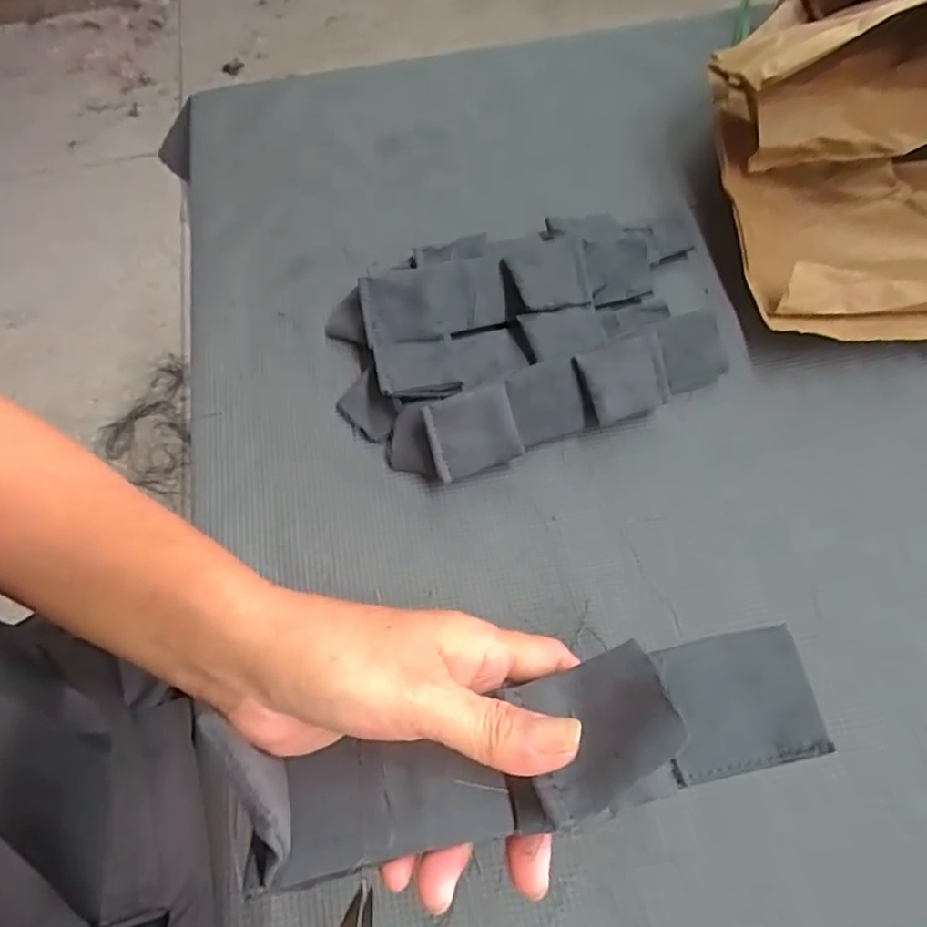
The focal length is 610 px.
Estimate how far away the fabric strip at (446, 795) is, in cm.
20.0
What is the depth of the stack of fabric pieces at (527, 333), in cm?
39.6
